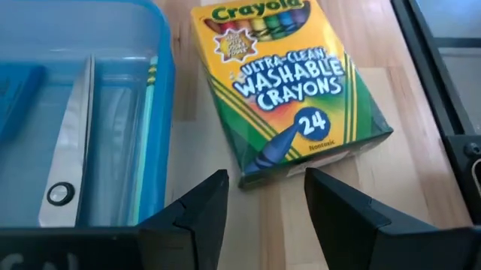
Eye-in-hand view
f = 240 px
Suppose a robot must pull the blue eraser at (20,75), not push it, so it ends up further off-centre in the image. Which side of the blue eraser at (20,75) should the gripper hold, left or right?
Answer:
left
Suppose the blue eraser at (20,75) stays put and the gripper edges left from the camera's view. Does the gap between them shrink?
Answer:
yes
